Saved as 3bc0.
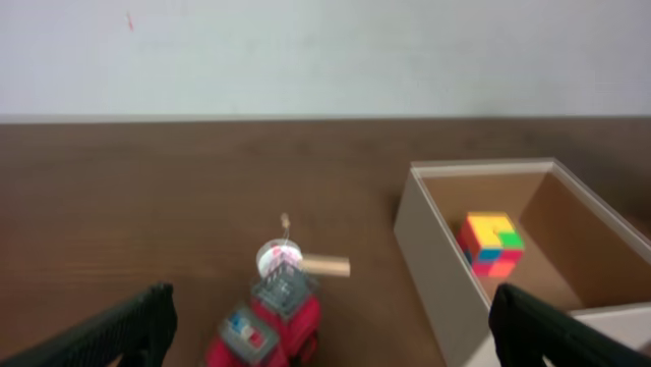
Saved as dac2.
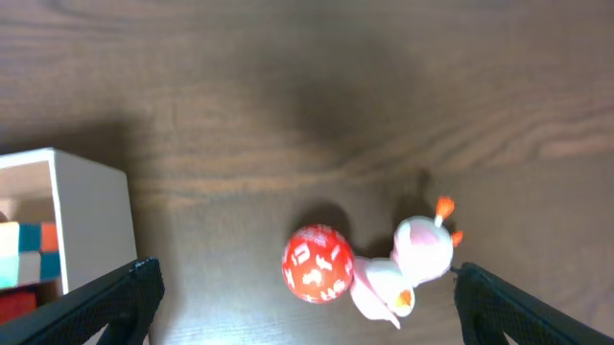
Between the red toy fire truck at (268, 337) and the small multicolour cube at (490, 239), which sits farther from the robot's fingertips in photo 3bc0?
The small multicolour cube
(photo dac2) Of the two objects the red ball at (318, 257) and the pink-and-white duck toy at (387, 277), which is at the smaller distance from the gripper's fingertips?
The red ball
